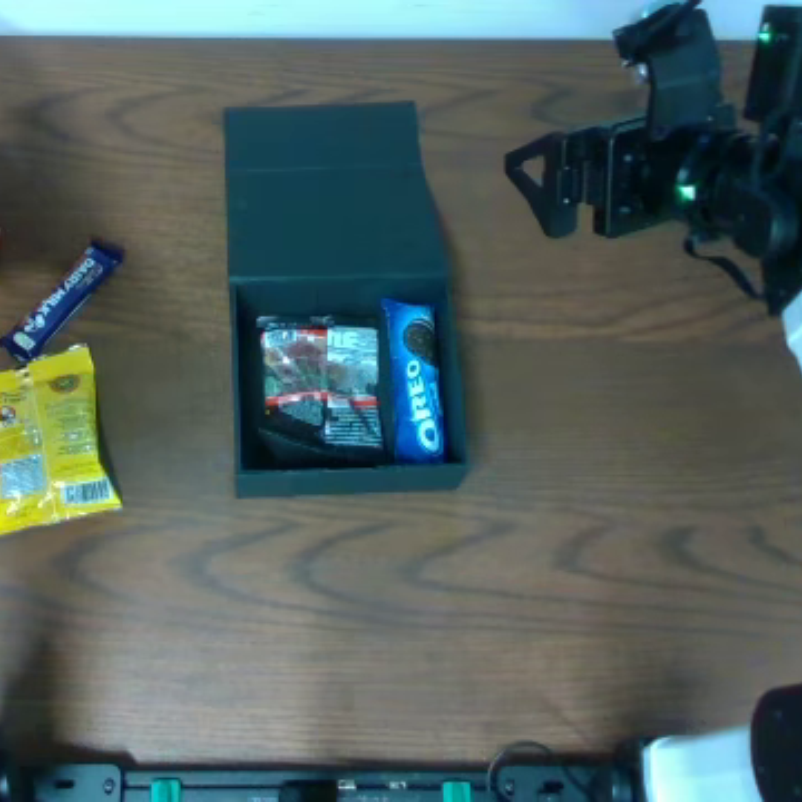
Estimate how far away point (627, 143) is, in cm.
60.6
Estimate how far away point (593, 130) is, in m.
0.613
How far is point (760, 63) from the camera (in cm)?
53.3
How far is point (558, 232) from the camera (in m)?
0.642
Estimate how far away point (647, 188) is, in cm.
61.5
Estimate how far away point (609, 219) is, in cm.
62.1
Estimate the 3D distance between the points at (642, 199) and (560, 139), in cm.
6.5
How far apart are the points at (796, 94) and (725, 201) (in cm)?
6.8
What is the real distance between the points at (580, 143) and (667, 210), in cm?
6.6
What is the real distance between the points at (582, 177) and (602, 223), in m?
0.031
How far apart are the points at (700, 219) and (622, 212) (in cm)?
4.8
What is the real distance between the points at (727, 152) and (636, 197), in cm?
6.4
